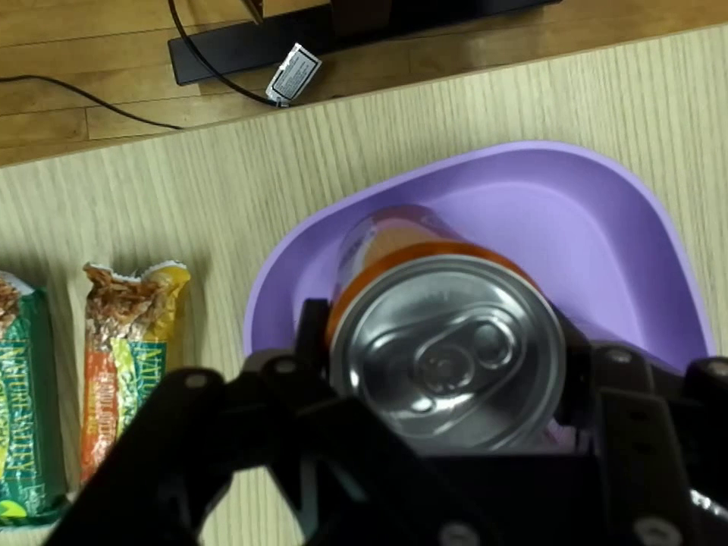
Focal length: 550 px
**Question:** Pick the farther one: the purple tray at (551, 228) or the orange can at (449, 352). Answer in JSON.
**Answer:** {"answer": "purple tray"}

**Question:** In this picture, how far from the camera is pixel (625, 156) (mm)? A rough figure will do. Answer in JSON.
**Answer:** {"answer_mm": 253}

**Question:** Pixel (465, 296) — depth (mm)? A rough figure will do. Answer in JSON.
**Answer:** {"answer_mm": 140}

